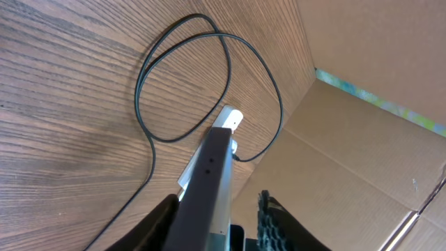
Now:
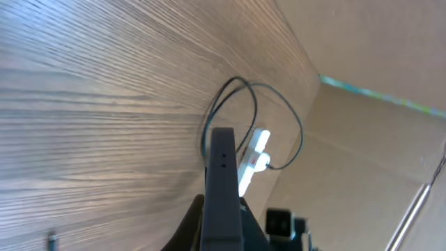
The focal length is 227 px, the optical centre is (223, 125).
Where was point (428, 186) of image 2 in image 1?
[416, 215]
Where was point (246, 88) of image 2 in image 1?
[216, 38]
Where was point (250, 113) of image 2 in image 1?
[220, 80]
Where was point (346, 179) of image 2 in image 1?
[324, 191]
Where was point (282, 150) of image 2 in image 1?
[258, 146]
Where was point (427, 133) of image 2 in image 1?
[425, 153]
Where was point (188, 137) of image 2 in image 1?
[112, 80]
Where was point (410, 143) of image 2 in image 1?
[404, 161]
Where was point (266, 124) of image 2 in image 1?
[240, 104]
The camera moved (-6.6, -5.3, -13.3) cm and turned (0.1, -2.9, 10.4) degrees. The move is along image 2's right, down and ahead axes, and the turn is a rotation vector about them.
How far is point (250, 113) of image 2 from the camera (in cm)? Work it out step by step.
Match in image 1: (220, 80)
Lens distortion: small
With the camera's turn undone = (220, 80) rotated by (-0.1, 2.9, -10.4) degrees = (223, 81)
Disparity in y = 81 - 113 = -32 px
Pixels from centre = 81 - 125 = -44 px
Depth = (focal length * move down - pixels from centre * move ahead) / disparity = (227 * (-5.3) - (-44) * (-13.3)) / (-32) = (-1203.1 - 585.2) / (-32) = -1788.3 / (-32) = 55.9 cm
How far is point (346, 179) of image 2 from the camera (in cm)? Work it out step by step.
Match in image 1: (324, 191)
Lens distortion: small
With the camera's turn undone = (324, 191) rotated by (-0.1, 2.9, -10.4) degrees = (349, 172)
Disparity in y = 172 - 179 = -7 px, too small to triangulate
Estimated depth: about 82.9 cm
